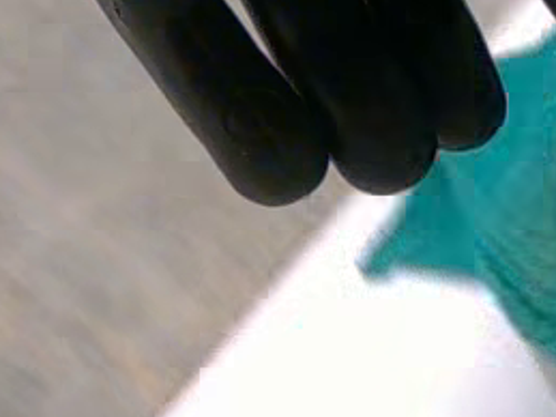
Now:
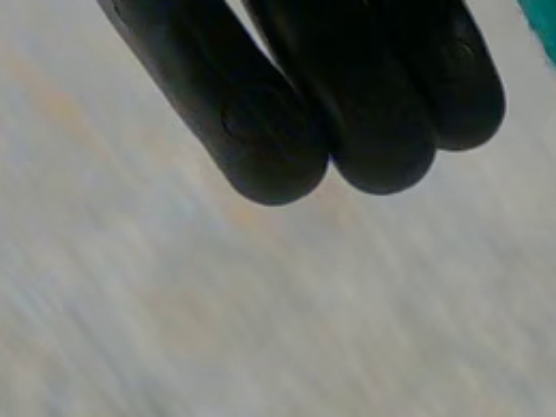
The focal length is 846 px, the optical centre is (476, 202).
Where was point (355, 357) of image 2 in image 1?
out of view
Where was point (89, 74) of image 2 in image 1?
out of view
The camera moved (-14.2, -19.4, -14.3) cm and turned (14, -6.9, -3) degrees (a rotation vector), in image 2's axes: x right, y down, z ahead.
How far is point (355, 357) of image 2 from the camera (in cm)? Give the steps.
In image 1: out of view, so can't triangulate
Depth ≈ 66.1 cm
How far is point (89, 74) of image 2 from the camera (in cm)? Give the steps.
In image 1: out of view, so can't triangulate
Depth ≈ 62.9 cm
